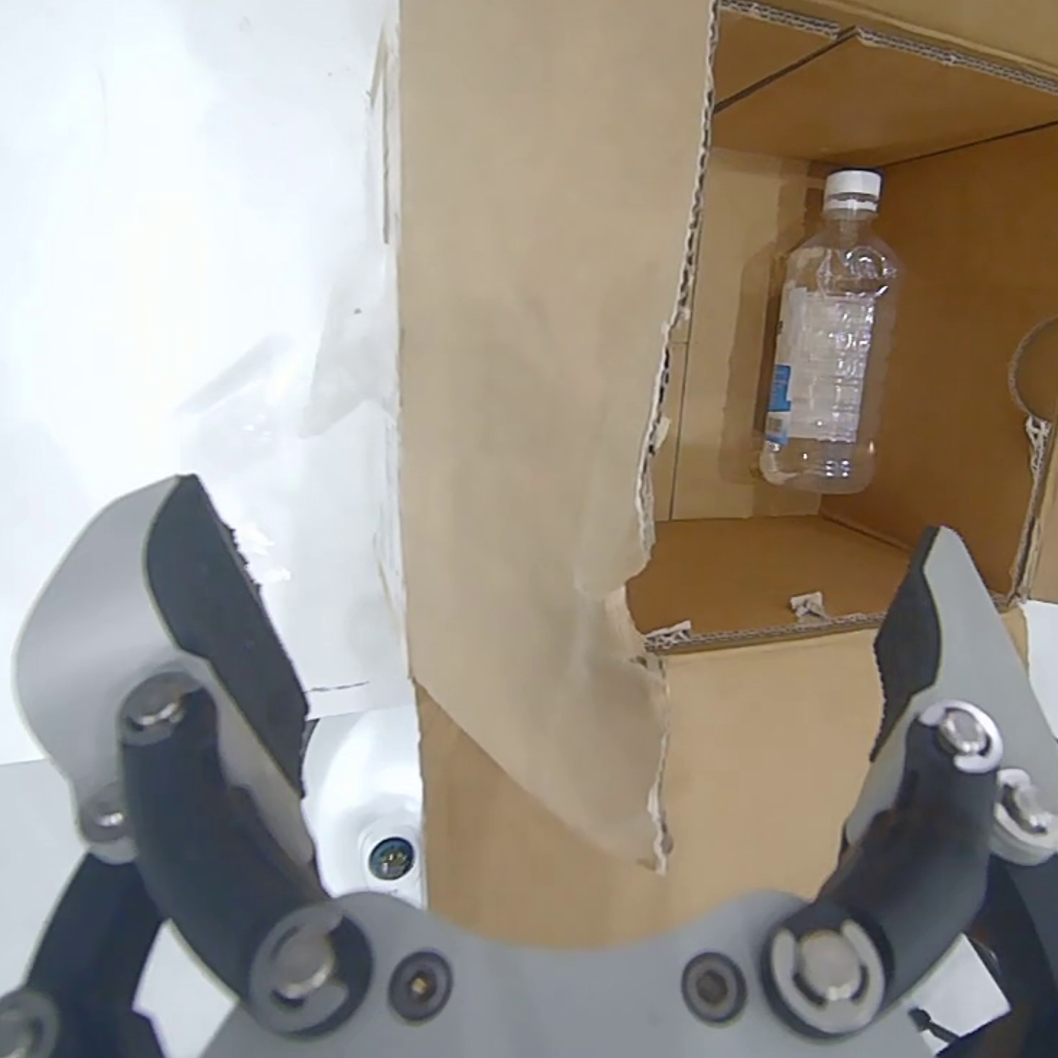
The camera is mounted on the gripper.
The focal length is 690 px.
| breadth of the bottle | 71 mm |
| closer one (the box, the bottle) | the box |
| estimated 3D distance, the bottle seen at (x=826, y=351) to the box seen at (x=542, y=237) | 292 mm |
